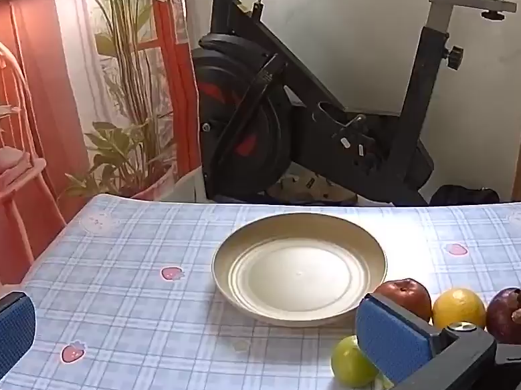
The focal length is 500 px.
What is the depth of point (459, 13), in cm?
118.3
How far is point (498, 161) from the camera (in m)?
1.283
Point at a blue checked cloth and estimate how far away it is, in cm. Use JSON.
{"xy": [124, 288], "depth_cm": 57.6}
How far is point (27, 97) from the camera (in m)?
0.985
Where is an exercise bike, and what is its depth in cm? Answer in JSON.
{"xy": [246, 71], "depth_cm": 135.4}
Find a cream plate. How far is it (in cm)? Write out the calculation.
Position in the image: (298, 268)
Edge pixels: (213, 269), (385, 269)
Span in pixels = 385 - 213 = 172 px
True span: about 19.3 cm
Distance from the camera = focal length * true span / span in pixels = 500 * 19.3 / 172 = 56.1 cm
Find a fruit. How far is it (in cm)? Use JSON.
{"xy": [513, 316], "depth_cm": 37.6}
